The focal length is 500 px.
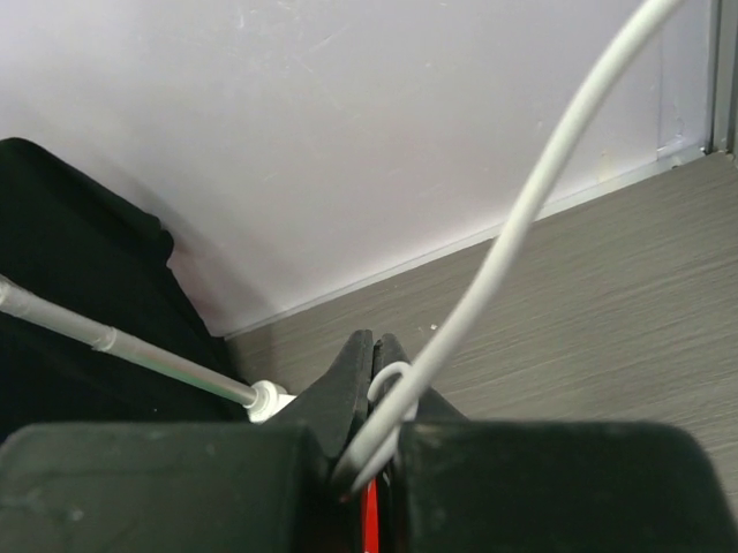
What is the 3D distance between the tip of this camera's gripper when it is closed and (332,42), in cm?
42.7

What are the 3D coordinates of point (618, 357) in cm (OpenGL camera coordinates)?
(25.9, -8.4, -50.7)

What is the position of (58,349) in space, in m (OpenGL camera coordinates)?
(-0.313, -0.074, -0.505)

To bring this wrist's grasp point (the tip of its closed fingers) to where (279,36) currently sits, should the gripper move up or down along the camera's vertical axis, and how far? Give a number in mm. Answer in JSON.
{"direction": "up", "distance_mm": 252}

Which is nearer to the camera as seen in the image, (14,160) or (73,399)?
(14,160)

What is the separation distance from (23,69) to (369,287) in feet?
1.527

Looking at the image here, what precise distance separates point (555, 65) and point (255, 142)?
337 mm

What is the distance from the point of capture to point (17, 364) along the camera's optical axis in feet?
1.657

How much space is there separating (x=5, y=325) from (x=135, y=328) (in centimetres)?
11.7

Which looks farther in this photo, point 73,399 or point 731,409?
point 73,399

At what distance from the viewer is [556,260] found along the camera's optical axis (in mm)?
607

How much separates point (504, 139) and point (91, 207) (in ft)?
1.519

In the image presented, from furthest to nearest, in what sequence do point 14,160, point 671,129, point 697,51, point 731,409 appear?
1. point 671,129
2. point 697,51
3. point 14,160
4. point 731,409

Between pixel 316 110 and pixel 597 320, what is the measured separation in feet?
1.262

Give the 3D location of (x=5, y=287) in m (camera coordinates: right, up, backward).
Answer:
(-0.292, -0.009, -0.404)

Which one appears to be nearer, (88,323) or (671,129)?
(88,323)

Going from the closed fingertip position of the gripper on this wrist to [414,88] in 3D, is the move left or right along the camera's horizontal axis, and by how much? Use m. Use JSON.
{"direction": "right", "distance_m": 0.048}

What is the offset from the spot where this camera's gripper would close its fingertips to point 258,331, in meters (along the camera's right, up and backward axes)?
(-0.173, -0.066, -0.637)

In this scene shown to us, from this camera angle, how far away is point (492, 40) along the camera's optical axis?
1.650 ft

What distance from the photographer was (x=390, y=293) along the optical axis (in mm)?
703

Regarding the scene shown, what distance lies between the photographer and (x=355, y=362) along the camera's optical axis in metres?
0.114

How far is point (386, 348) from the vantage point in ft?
0.417

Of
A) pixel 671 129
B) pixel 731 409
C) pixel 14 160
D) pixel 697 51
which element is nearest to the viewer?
pixel 731 409

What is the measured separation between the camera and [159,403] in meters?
0.580

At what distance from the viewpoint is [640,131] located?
23.53 inches

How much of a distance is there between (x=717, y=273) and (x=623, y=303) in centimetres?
9.6

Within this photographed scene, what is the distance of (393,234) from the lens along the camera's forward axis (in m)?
0.692
